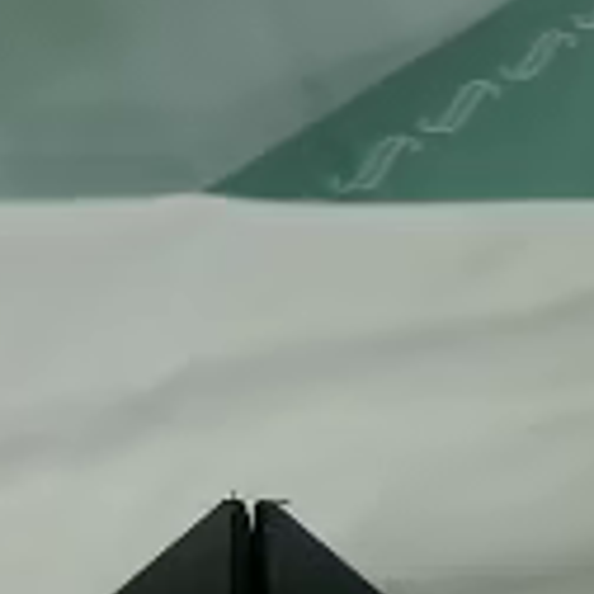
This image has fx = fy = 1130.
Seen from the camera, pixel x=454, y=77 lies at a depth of 32.8 cm.
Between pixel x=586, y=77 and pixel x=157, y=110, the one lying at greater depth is pixel x=586, y=77.
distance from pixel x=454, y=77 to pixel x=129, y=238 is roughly 11.6 cm
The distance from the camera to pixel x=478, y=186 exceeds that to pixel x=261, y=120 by 4.4 cm.
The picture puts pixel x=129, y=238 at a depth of 26.5 cm.
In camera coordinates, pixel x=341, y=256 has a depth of 30.3 cm.
